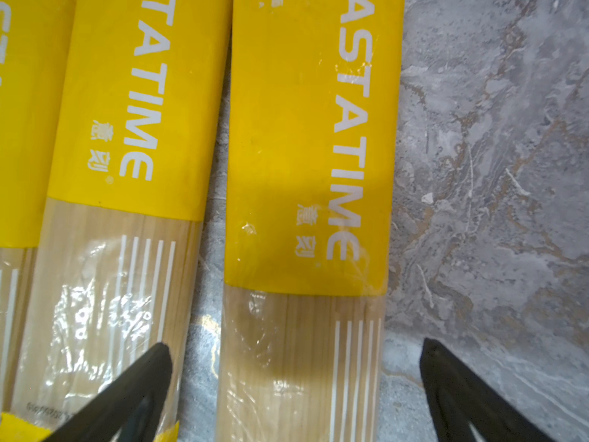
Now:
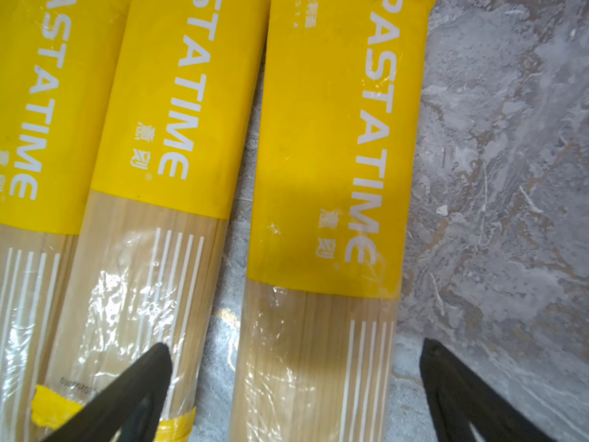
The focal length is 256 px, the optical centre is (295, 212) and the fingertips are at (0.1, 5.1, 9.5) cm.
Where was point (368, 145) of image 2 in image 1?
[346, 133]
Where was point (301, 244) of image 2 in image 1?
[279, 243]
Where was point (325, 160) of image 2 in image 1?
[301, 151]
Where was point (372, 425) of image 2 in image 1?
[363, 427]
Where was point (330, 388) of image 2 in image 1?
[317, 393]
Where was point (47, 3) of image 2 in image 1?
out of view
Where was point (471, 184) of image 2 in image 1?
[456, 169]
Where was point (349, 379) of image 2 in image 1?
[337, 382]
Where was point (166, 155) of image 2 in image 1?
[128, 155]
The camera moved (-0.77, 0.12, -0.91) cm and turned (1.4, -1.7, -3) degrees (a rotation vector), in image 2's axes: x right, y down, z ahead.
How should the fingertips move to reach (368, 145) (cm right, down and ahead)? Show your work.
Same point in image 1: (346, 133)
Lens distortion: small
Corrected for the turn = (346, 133) rotated by (-1.4, 1.7, 3) degrees = (357, 142)
Parallax in x = 357 - 368 = -11 px
Pixels from centre = 357 - 295 = 62 px
Depth = (focal length * move right - pixels from centre * move ahead) / parallax = (256 * (-0.77) - 62 * (-0.91)) / (-11) = (-197.12 - (-56.42)) / (-11) = -140.7 / (-11) = 12.8 cm
Right of the camera ~ 3.7 cm
Down from the camera ~ -3.1 cm
From the fingertips = (right, down, depth) - fingertips = (3.7, -3.1, 12.8) - (0.1, 5.1, 9.5) = (3.6, -8.2, 3.3) cm
Between the fingers? no
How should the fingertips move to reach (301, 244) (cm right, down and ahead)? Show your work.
Same point in image 1: (279, 243)
Lens distortion: small
Corrected for the turn = (279, 243) rotated by (-1.4, 1.7, 3) degrees = (285, 249)
Parallax in x = 285 - 301 = -16 px
Pixels from centre = 285 - 295 = -10 px
Depth = (focal length * move right - pixels from centre * move ahead) / parallax = (256 * (-0.77) - (-10) * (-0.91)) / (-16) = (-197.12 - 9.1) / (-16) = -206.22 / (-16) = 12.9 cm
Right of the camera = (x - centre x) * depth / focal length = (301 - 295) * 12.9 / 256 = 0.3 cm
Down from the camera = (y - centre y) * depth / focal length = (244 - 212) * 12.9 / 256 = 1.6 cm
From the fingertips = (right, down, depth) - fingertips = (0.3, 1.6, 12.9) - (0.1, 5.1, 9.5) = (0.2, -3.5, 3.4) cm
Between the fingers? no
